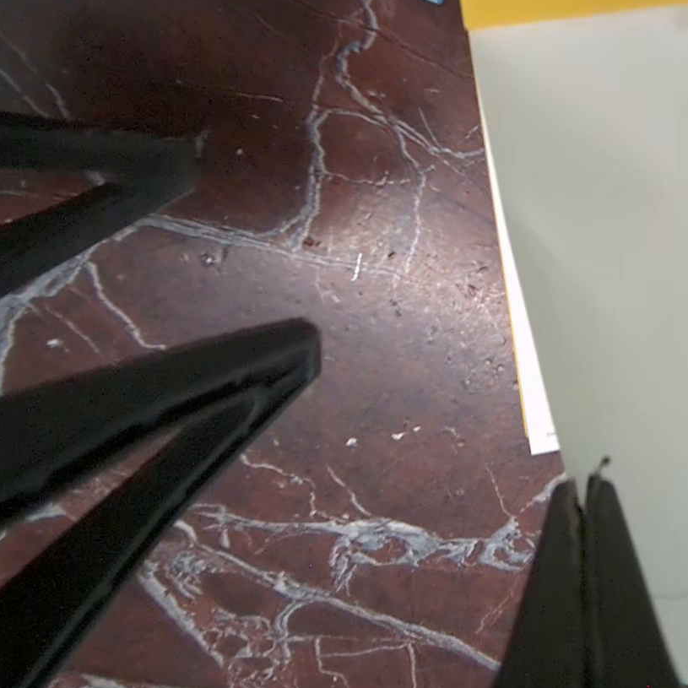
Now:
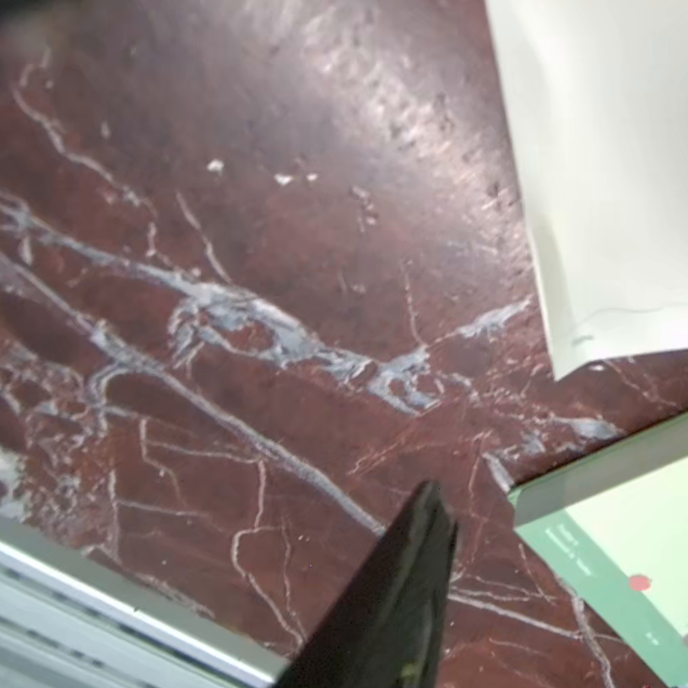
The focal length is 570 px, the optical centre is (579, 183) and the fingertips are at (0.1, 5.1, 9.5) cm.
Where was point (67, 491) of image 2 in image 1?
out of view
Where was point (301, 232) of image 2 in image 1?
[415, 466]
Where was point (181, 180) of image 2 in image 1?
[329, 457]
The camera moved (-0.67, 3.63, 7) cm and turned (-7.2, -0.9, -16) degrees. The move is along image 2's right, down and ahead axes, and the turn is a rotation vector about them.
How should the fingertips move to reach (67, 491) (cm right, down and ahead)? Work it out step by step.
Match in image 1: out of view, so can't triangulate
Estimated depth ≈ 18.0 cm
Right of the camera ≈ -16.2 cm
Down from the camera ≈ 9.1 cm
From the fingertips = (right, down, depth) − fingertips = (-16.2, 9.1, 18.0) − (0.1, 5.1, 9.5) = (-16.3, 4.0, 8.5) cm
Is that point where the fingertips would close? no
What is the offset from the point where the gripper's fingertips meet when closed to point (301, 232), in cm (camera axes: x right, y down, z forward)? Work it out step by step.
Match in image 1: (415, 466)
Lens distortion: small, but non-square pixels can throw off triangulation
Estimated depth ≈ 13.6 cm
Right of the camera = (x − centre x) × depth / focal length = (301 − 579) × 13.6 / 570 = -6.6 cm
Down from the camera = (y − centre y) × depth / focal length = (232 − 183) × 13.6 / 570 = 1.2 cm
From the fingertips = (right, down, depth) − fingertips = (-6.6, 1.2, 13.6) − (0.1, 5.1, 9.5) = (-6.7, -3.9, 4.1) cm
Is that point where the fingertips would close? no
